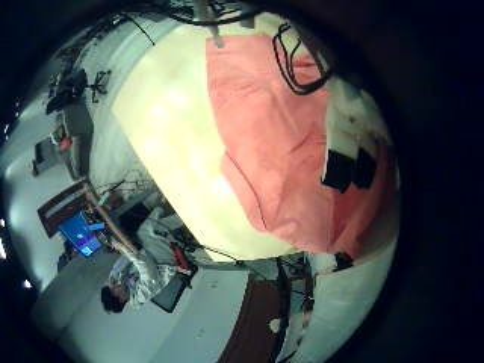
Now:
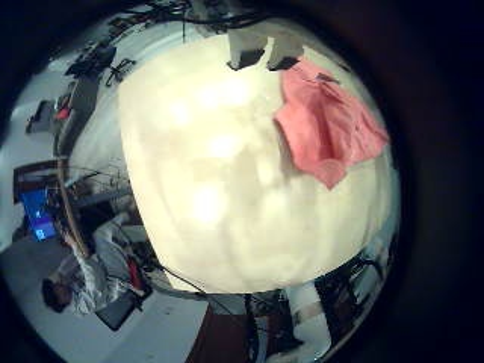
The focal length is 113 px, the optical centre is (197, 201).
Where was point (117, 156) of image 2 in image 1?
[133, 160]
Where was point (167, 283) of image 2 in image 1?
[209, 259]
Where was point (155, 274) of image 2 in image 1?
[197, 253]
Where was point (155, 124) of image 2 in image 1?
[162, 139]
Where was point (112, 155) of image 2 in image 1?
[128, 161]
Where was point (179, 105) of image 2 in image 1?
[175, 117]
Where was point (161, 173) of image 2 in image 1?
[182, 177]
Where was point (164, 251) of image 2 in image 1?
[199, 232]
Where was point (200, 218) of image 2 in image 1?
[221, 204]
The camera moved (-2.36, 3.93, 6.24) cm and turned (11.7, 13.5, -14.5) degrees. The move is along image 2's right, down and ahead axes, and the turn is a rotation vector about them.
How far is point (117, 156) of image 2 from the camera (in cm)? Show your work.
In image 1: (133, 160)
Lens distortion: too large to triangulate
Estimated depth ≈ 125.0 cm
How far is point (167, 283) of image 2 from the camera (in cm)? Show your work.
In image 1: (209, 259)
Lens distortion: too large to triangulate
Estimated depth ≈ 144.7 cm
